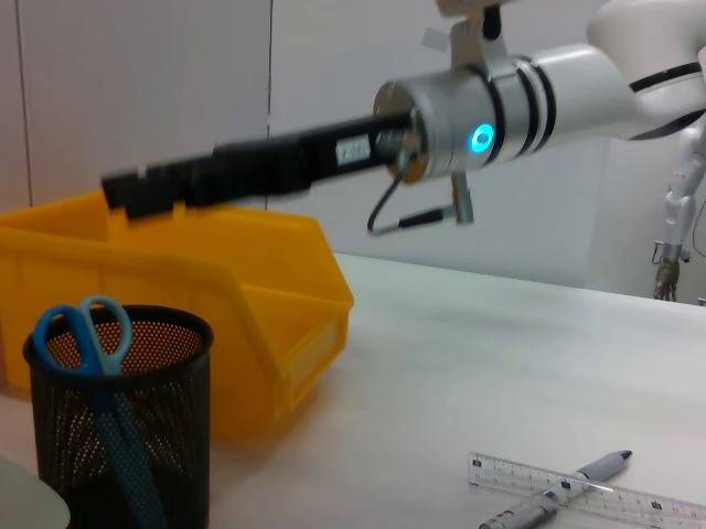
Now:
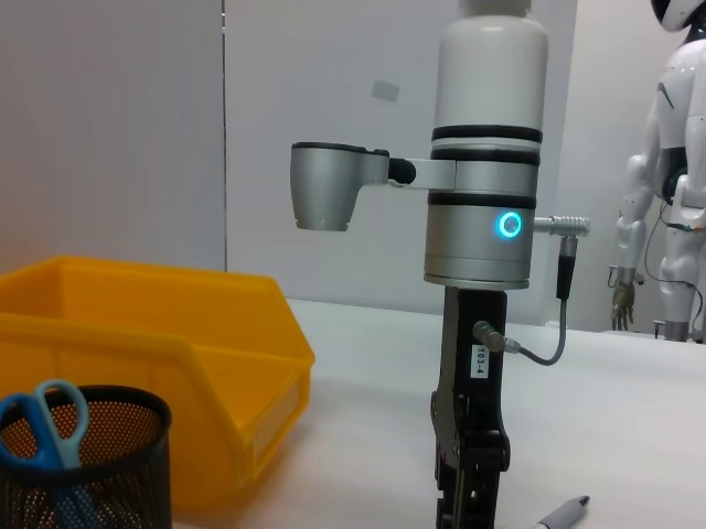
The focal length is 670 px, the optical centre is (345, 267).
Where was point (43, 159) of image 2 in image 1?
[91, 89]
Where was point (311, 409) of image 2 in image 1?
[348, 354]
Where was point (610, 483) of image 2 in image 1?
[653, 439]
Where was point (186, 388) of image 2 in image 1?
[228, 315]
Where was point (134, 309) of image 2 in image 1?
[176, 244]
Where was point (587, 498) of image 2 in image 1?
[629, 453]
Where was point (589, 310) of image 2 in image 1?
[631, 285]
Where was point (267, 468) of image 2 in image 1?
[303, 406]
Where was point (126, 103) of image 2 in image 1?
[173, 39]
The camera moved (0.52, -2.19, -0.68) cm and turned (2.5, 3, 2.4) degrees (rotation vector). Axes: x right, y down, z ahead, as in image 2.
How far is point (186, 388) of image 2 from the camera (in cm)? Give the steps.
Match in image 1: (228, 315)
Lens distortion: small
Without the rotation = (228, 315) rotated by (-2.5, -3, -2.4) degrees = (194, 351)
Shift in y = 351 - 388 = -37 px
Pixels from centre = 351 - 267 = 84 px
Depth = (focal length × move down - pixels from centre × move ahead) / shift = (670 × (-2.19) - 84 × (-0.68)) / (-37) = (-1467.3 - (-57.12)) / (-37) = -1410.18 / (-37) = 38.1 cm
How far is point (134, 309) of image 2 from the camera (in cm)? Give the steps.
Match in image 1: (176, 244)
Lens distortion: small
Without the rotation = (176, 244) rotated by (-2.5, -3, -2.4) degrees = (138, 281)
Shift in y = 281 - 309 = -28 px
Pixels from centre = 281 - 267 = 14 px
Depth = (focal length × move down - pixels from centre × move ahead) / shift = (670 × (-2.19) - 14 × (-0.68)) / (-28) = (-1467.3 - (-9.52)) / (-28) = -1457.78 / (-28) = 52.1 cm
